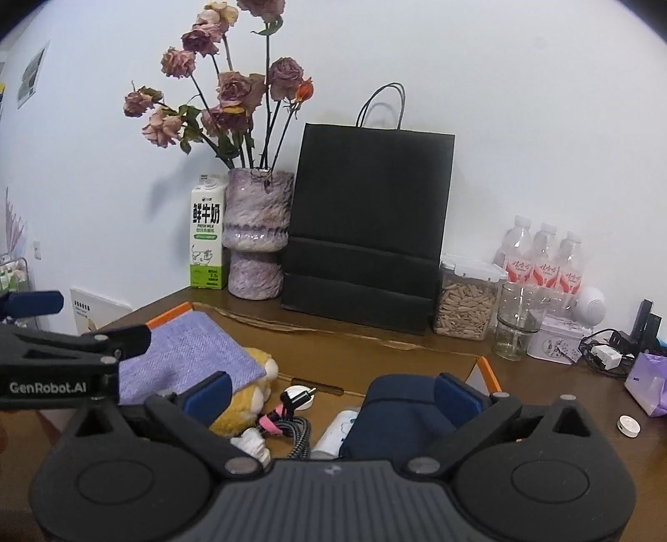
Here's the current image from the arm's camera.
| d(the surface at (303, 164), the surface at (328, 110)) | 170 millimetres. |
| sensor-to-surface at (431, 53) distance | 448 millimetres. |
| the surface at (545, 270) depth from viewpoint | 478 millimetres. |
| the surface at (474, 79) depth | 446 millimetres. |
